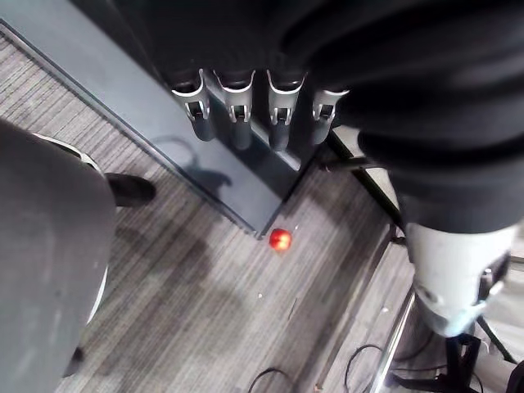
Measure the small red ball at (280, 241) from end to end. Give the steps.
Real size: about 6.1 cm
Edges: (280, 228), (280, 251)
Apparent size = 251 - 228 = 23 px
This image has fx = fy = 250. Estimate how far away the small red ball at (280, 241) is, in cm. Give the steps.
Distance = focal length * real size / apparent size = 250 * 6.1 / 23 = 66.3 cm
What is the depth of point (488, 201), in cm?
7.2
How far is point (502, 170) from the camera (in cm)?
6.7
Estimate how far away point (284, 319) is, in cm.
71.2
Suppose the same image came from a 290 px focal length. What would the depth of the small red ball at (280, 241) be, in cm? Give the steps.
Distance = focal length * real size / apparent size = 290 * 6.1 / 23 = 76.9 cm
